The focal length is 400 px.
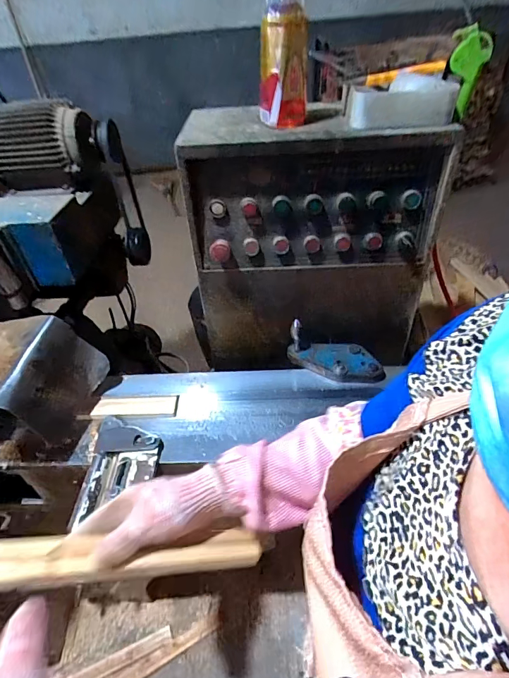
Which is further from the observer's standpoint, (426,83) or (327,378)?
(327,378)

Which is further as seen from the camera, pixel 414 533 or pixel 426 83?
pixel 426 83

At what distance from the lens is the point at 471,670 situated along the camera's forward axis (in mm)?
174

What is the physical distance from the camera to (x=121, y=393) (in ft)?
2.638

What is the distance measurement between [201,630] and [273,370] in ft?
2.875

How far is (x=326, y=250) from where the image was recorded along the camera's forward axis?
0.705 metres

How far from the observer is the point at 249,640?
112.6cm

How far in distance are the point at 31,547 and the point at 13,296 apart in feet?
1.653

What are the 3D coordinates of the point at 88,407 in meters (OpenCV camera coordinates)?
(-0.331, 0.136, 0.790)

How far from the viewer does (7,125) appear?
826 millimetres

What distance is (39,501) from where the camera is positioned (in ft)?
2.675

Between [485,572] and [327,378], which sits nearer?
[485,572]

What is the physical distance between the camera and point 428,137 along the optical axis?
1.877 ft

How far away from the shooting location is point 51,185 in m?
0.887

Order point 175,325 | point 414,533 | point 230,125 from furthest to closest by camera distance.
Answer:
point 175,325 > point 230,125 > point 414,533

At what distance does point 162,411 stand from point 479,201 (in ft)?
4.672

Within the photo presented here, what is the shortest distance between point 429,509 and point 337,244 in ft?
1.722

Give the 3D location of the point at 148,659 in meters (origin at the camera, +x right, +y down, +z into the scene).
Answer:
(-0.297, 0.898, 1.110)

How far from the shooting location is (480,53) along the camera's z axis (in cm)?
53.6

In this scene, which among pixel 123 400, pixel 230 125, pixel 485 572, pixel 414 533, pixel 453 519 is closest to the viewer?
pixel 485 572

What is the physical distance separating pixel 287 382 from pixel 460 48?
581 millimetres

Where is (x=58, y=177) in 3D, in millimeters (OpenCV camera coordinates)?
(-427, -353, 865)

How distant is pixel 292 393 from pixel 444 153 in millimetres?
471
